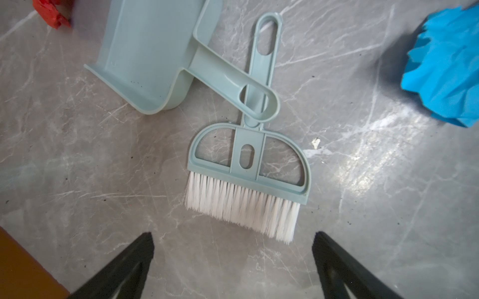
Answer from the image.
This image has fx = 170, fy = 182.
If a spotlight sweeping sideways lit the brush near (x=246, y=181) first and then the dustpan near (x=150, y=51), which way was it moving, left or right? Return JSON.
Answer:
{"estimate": "left"}
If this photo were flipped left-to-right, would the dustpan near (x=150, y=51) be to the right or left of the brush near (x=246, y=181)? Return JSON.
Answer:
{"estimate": "right"}
